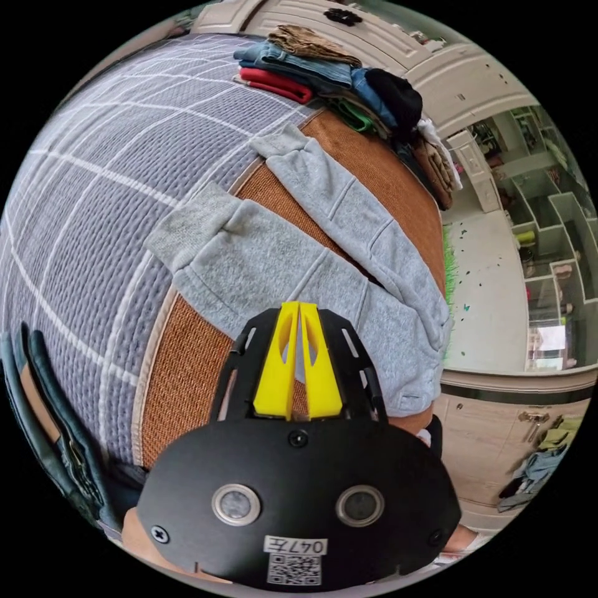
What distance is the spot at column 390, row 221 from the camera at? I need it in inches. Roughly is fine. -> 19 inches
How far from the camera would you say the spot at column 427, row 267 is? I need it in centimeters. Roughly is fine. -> 58 centimeters
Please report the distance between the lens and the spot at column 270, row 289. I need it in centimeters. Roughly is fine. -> 31 centimeters
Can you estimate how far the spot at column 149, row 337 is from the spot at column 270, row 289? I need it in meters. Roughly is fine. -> 0.22 meters
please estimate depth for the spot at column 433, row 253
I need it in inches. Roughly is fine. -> 29 inches
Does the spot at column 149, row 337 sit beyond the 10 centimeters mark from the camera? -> yes
